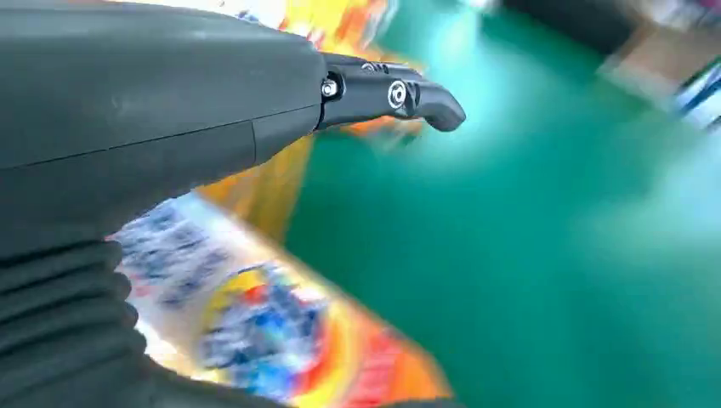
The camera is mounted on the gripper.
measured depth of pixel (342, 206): 0.29m
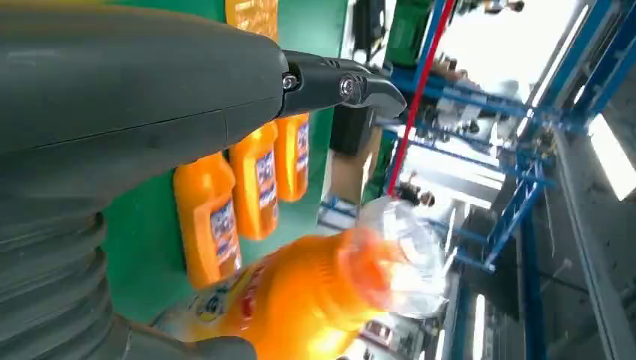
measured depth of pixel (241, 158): 0.49m
